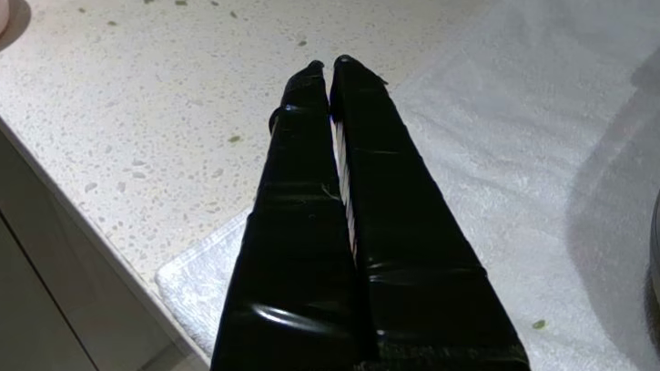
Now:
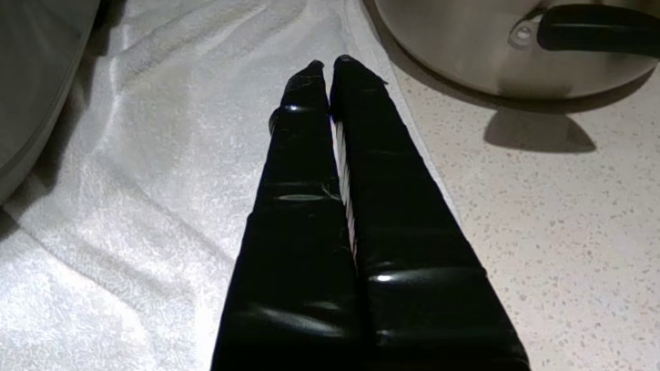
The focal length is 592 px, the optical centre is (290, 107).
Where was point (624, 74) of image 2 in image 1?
out of view
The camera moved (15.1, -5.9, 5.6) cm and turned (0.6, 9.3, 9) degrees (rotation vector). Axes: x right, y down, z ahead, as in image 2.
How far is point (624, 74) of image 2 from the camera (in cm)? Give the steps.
Same point in image 1: out of view, so can't triangulate
Estimated depth ~ 40.2 cm
